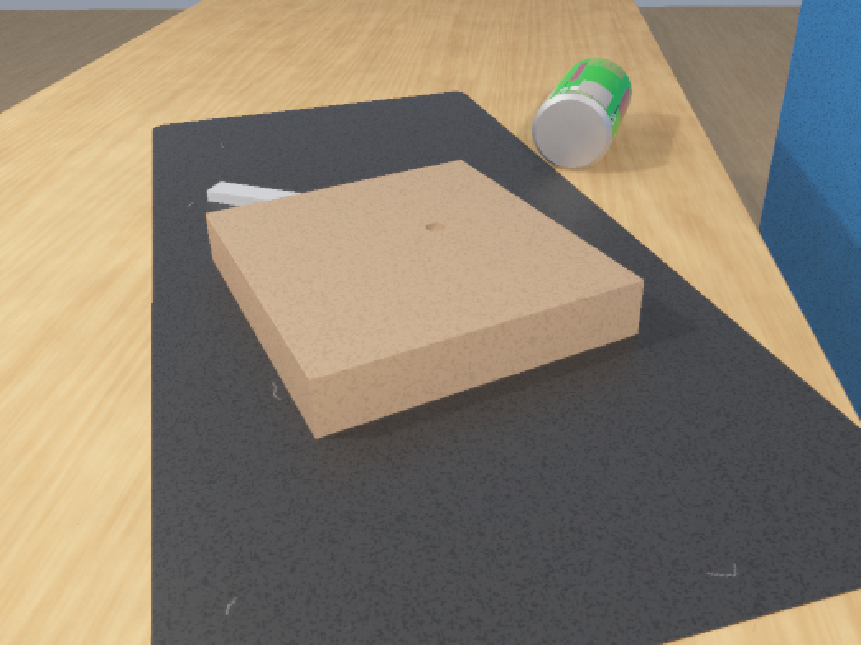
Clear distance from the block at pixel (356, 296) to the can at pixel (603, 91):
9 centimetres
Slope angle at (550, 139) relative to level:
90°
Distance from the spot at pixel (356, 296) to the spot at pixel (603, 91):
34 centimetres
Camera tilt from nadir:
57°
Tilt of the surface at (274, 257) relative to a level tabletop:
0°
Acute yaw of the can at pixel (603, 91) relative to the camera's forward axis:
20°
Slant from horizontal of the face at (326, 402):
90°
